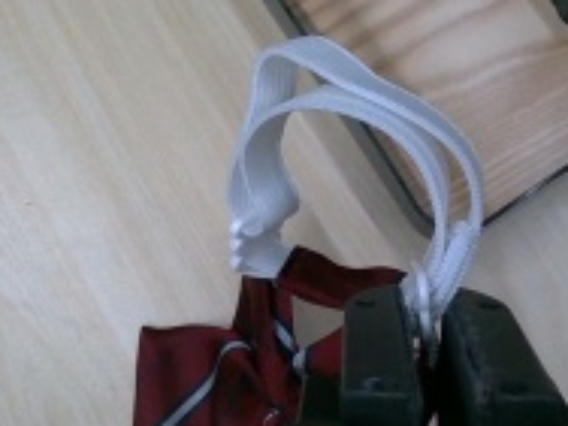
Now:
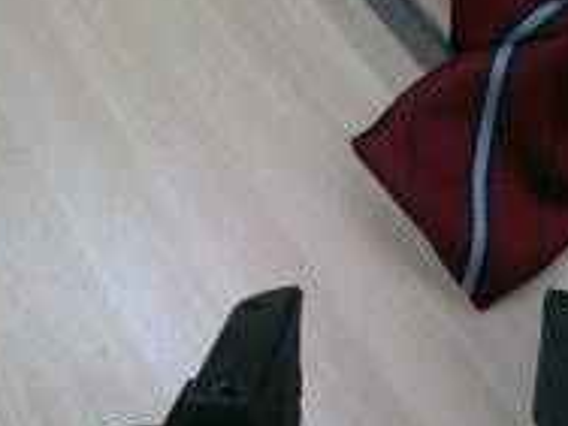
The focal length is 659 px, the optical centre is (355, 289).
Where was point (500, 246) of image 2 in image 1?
hidden
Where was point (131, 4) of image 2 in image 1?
[140, 86]
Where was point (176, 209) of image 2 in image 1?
[177, 271]
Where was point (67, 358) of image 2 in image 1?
[81, 387]
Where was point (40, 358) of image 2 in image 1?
[57, 385]
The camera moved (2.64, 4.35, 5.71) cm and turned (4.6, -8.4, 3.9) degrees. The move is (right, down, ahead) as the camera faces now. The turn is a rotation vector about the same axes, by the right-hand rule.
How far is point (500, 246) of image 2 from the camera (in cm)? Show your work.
Match in image 1: hidden, so can't triangulate
Estimated depth ≈ 18.1 cm
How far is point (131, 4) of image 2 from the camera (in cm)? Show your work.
Match in image 1: (140, 86)
Lens distortion: small
With the camera's turn undone = (140, 86) rotated by (-4.6, 8.4, -3.9) degrees = (235, 160)
Disparity in y = 160 - 4 = 156 px
Pixels from centre = 160 - 289 = -129 px
Depth = (focal length · move down - pixels from centre · move ahead) / disparity = (659 · 4.35 - (-129) · 5.71) / 156 = (2866.65 - (-736.59)) / 156 = 3603.24 / 156 = 23.1 cm
